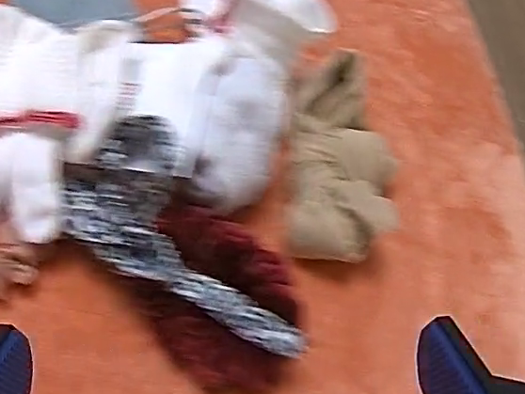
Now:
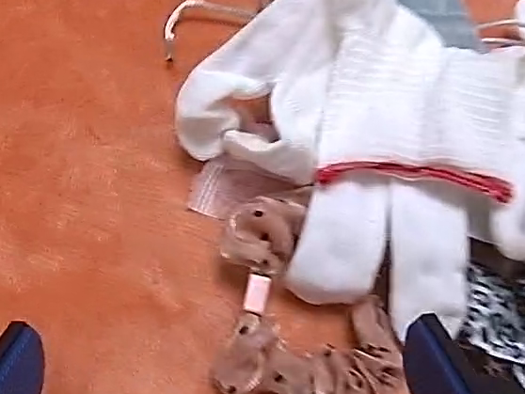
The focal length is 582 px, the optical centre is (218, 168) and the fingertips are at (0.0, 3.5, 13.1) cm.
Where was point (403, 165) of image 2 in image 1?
[8, 117]
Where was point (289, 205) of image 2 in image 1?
out of view
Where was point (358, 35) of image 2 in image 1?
out of view
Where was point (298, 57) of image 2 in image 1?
out of view
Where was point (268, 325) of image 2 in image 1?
out of view
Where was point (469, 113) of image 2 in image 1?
[55, 74]
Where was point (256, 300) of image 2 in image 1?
out of view
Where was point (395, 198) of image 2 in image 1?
[11, 141]
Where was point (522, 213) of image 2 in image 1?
[85, 133]
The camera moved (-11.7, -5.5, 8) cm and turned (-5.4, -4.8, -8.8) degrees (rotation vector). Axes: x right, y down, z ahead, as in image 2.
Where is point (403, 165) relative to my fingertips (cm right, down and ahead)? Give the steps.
Match in image 1: (8, 117)
Lens distortion: large, but it has little effect on this depth
Without the rotation = (8, 117) rotated by (5.4, 4.8, 8.8) degrees = (73, 36)
Shift in x = 73 − 403 = -330 px
Pixels from centre = 73 − 218 = -145 px
Depth = (focal length × move right − pixels from centre × move ahead) / shift = (582 × (-11.7) − (-145) × 8) / (-330) = (-6809.4 − (-1160)) / (-330) = -5649.4 / (-330) = 17.1 cm
Right of the camera ≈ 5.6 cm
Down from the camera ≈ -0.1 cm
Offset = (right, down, depth) − fingertips = (5.6, -0.1, 17.1) − (0.0, 3.5, 13.1) = (5.6, -3.6, 4.0) cm
Between the fingers? no
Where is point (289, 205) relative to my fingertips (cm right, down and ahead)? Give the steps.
Match in image 1: out of view, so can't triangulate
Depth ≈ 16.8 cm
Right of the camera = (x − centre x) × depth / focal length = (289 − 218) × 16.8 / 582 = 2.0 cm
Down from the camera = (y − centre y) × depth / focal length = (205 − 168) × 16.8 / 582 = 1.1 cm
Offset = (right, down, depth) − fingertips = (2.0, 1.1, 16.8) − (0.0, 3.5, 13.1) = (2.0, -2.4, 3.7) cm
Between the fingers? no
